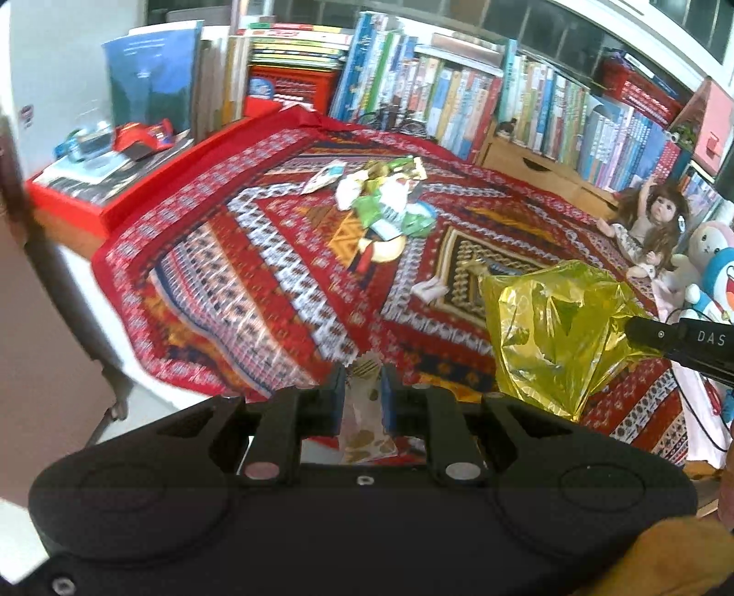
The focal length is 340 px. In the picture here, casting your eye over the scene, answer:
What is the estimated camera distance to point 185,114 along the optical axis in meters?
0.491

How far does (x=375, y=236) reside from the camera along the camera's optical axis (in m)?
0.466

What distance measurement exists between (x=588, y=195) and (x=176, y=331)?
879 mm

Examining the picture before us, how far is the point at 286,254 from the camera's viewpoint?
1.351ft

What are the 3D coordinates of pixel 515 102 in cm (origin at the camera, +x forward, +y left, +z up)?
(66.2, -35.2, 43.8)

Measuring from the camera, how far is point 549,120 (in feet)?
2.180

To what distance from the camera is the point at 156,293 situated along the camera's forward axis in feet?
1.128

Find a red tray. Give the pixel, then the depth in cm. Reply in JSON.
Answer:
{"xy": [111, 217], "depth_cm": 35.4}

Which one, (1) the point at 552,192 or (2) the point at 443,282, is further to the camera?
(1) the point at 552,192

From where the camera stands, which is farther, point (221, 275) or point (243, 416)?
point (221, 275)

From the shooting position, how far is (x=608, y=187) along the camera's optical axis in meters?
0.672

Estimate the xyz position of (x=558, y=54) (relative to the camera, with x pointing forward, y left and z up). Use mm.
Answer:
(698, -560, 680)

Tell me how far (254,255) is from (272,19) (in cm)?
82.1

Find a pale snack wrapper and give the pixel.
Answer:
(364, 423)

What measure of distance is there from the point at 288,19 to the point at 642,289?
125.5 centimetres

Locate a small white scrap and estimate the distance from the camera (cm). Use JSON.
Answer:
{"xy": [429, 290], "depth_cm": 41.4}

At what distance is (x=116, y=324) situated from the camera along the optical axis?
23.94 inches

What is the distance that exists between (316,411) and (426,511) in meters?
0.054

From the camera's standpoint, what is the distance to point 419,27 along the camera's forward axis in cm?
71.9
